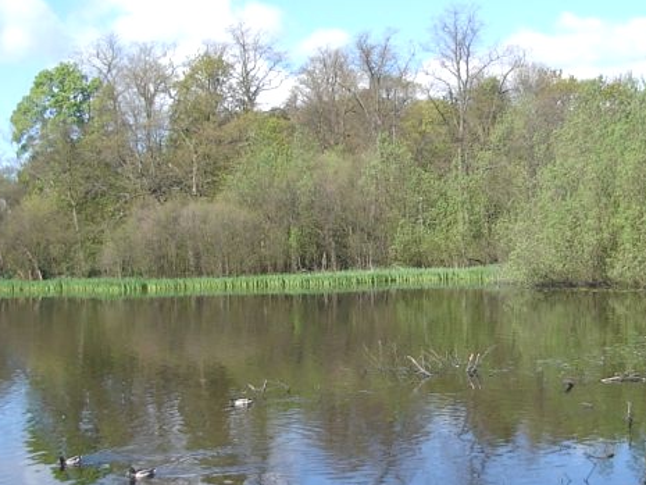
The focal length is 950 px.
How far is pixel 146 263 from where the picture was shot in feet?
194

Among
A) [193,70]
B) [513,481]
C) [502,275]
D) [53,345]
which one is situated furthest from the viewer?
[193,70]

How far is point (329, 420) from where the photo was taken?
1773 centimetres

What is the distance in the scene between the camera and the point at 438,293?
154 feet

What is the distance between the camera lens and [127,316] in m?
41.9

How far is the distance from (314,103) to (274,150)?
426 inches

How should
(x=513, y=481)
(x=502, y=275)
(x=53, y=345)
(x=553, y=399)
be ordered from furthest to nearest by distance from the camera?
1. (x=502, y=275)
2. (x=53, y=345)
3. (x=553, y=399)
4. (x=513, y=481)

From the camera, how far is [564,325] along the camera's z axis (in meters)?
30.4

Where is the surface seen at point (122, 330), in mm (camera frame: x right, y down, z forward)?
(-7381, 3266, 36227)

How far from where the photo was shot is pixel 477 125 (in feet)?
224

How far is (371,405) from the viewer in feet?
62.0

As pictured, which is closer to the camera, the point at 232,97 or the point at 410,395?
the point at 410,395

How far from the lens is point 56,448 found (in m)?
16.9

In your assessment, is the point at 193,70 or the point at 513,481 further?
the point at 193,70

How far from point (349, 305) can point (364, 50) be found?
3369cm

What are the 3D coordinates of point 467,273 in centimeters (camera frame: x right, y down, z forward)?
(831, 175, 5415)

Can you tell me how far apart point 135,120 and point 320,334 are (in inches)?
1484

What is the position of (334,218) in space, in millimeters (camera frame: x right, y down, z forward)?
(729, -1480, 60037)

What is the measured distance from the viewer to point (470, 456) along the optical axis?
47.9 ft

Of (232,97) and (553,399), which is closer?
(553,399)

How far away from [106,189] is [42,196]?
168 inches

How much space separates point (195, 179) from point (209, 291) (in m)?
13.4

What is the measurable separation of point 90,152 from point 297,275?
1945 cm
